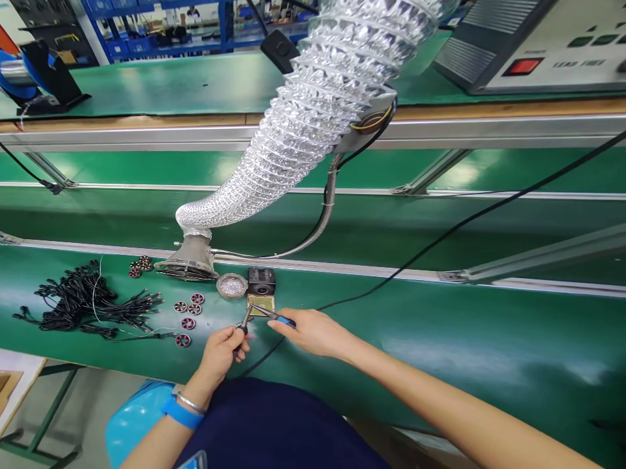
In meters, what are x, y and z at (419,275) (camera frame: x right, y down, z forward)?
(0.277, 0.161, 0.820)

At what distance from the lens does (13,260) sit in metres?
0.373

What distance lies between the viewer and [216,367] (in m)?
0.304

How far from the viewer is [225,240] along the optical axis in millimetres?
1052

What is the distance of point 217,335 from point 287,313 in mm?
143

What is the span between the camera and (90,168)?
2.324ft

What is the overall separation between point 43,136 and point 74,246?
608mm

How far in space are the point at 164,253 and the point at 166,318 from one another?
272mm

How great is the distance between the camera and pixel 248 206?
308mm

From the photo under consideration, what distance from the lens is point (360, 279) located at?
755mm

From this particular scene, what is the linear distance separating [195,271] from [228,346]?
0.708ft

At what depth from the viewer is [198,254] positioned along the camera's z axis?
1.618 ft

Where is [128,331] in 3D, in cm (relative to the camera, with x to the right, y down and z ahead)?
(-44.6, 34.6, 39.6)

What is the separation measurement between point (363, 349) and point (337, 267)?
1.276 feet

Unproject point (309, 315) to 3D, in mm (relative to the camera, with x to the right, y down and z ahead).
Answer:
(-5, 170, 361)

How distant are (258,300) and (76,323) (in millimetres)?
518

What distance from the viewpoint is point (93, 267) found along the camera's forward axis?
44.3 cm

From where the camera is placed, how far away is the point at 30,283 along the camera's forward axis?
1.158ft
